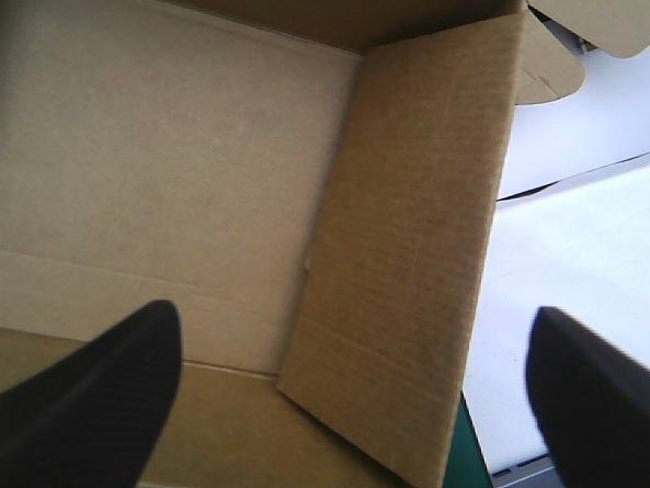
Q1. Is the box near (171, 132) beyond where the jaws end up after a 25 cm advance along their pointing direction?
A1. Nope.

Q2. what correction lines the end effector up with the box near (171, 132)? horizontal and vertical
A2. 9.5 cm to the left, 0.6 cm up.

